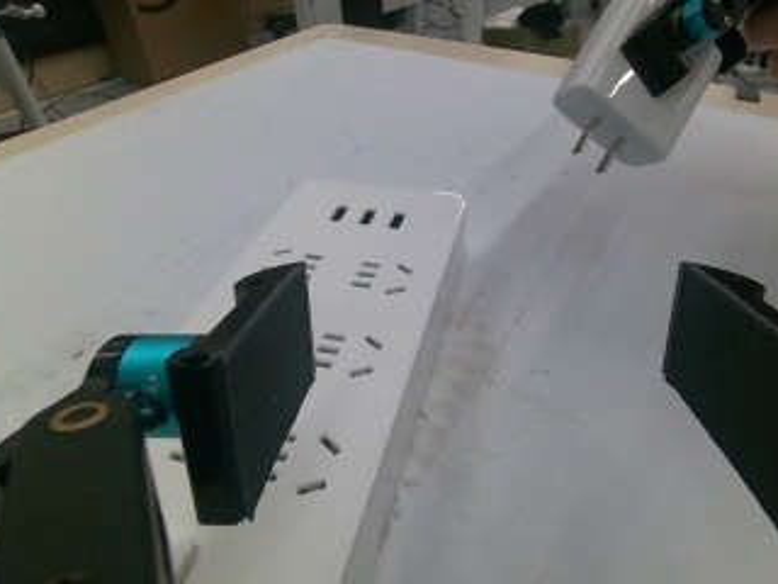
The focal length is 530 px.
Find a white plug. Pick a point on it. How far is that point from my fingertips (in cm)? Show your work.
Where the fingertips would meet: at (487, 327), depth: about 11.4 cm
White plug: at (630, 120), depth: about 19.1 cm
Forward = object depth - fingertip depth = 19.1 - 11.4 = 7.7 cm
Right of the fingertips: about 5.9 cm
Down from the fingertips: about -7.0 cm
Straight-line distance = sqrt(forward^2 + right^2 + down^2) = sqrt(7.7^2 + 5.9^2 + (-7.0)^2) = 12.0 cm
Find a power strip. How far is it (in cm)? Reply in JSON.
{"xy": [375, 237], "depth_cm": 23.3}
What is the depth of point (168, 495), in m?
0.14
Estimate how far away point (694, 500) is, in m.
0.17
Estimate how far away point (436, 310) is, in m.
0.21
